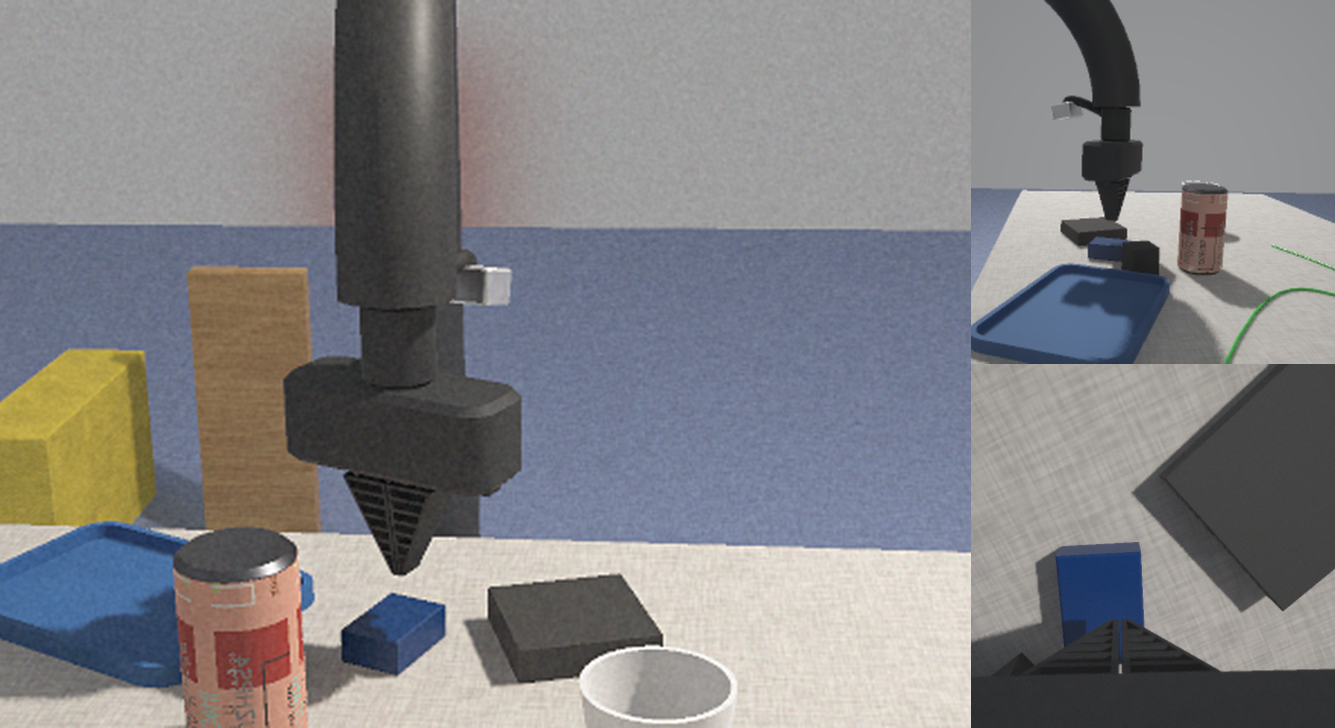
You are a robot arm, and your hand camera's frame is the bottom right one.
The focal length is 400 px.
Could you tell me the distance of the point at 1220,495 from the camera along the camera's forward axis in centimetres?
18.4

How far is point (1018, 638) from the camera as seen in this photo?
217 millimetres

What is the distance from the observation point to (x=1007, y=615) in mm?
213

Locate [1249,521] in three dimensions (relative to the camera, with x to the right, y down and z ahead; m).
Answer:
(0.045, -0.012, 0.188)

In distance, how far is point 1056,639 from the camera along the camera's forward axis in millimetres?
219

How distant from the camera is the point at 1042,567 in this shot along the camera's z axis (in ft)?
0.69

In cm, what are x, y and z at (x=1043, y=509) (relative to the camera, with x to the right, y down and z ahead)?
(-5.7, -1.9, 20.2)

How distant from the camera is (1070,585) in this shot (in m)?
0.19

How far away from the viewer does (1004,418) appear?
190 millimetres

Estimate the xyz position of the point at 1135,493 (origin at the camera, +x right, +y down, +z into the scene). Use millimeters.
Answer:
(-9, -27, 204)

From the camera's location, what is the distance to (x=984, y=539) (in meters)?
0.20

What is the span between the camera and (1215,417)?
0.20 m
